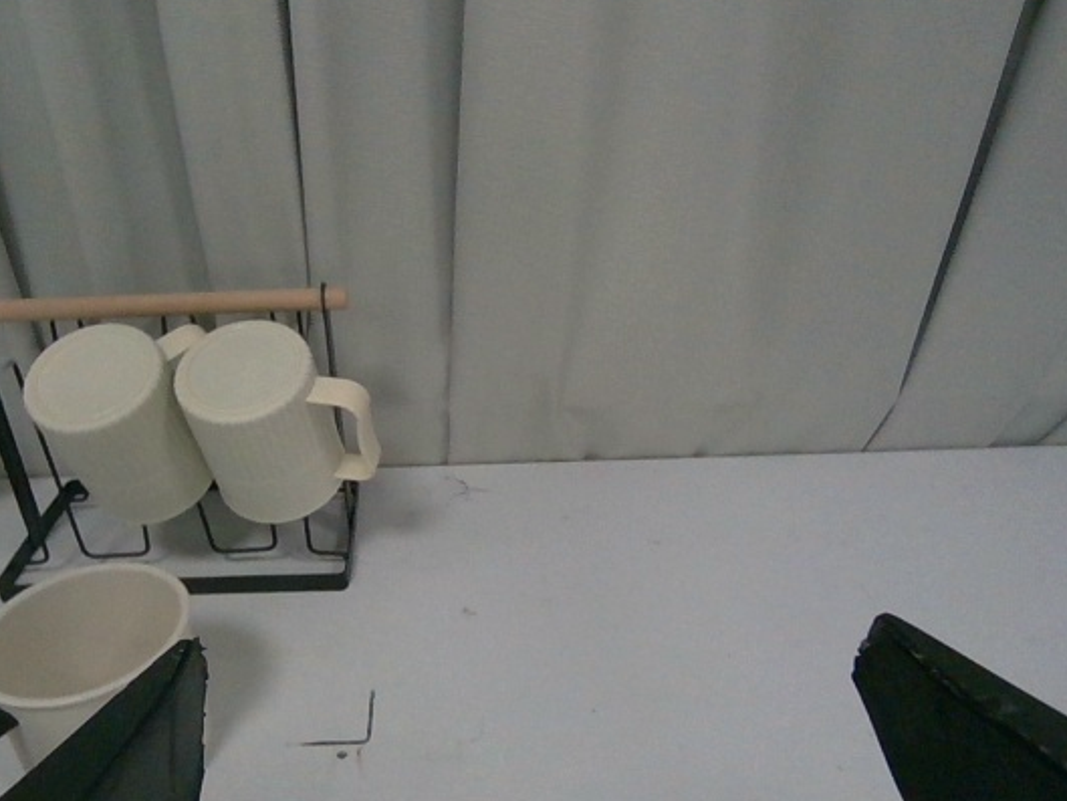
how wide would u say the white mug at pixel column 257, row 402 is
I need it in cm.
The white mug at pixel column 257, row 402 is roughly 8.7 cm across.
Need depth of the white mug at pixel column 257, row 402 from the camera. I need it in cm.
By my estimate, the white mug at pixel column 257, row 402 is 41.4 cm from the camera.
